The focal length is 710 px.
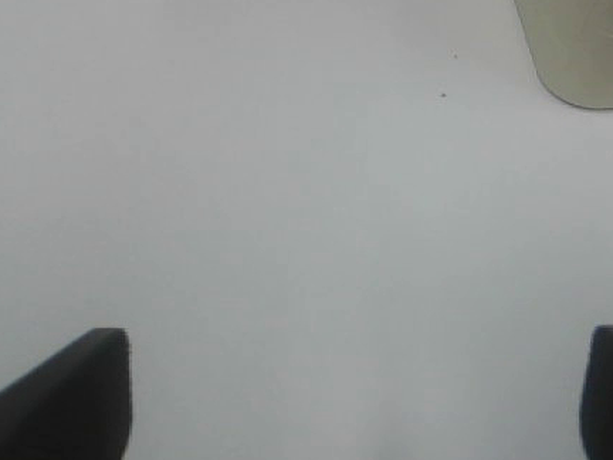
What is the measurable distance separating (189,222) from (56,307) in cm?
7.5

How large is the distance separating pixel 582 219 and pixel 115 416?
32.0 centimetres

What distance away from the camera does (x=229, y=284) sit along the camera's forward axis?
1.183 feet

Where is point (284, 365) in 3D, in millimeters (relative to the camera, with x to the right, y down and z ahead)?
(-10, 63, 339)

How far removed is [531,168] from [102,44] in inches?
10.61

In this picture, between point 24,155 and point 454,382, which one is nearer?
point 454,382

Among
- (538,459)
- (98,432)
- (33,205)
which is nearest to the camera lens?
(98,432)

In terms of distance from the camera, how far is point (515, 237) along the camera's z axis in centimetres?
37.2

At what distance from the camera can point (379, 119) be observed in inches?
16.30

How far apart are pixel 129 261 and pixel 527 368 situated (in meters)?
0.202

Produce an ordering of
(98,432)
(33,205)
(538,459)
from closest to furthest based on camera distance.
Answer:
(98,432) → (538,459) → (33,205)

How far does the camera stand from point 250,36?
1.472 feet

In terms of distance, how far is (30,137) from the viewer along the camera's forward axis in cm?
40.8

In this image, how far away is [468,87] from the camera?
0.426 m

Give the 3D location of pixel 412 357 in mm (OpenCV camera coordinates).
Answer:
(51, 61, 340)

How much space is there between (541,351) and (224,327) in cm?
15.3

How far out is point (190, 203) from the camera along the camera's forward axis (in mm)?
385

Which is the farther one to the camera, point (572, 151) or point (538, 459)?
point (572, 151)

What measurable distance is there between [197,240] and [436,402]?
0.474ft

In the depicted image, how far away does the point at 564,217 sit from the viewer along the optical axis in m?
0.378

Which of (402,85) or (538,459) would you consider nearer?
(538,459)

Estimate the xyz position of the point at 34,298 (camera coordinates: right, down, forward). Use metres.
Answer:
(-0.131, 0.033, 0.358)

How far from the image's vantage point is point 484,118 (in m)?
0.414
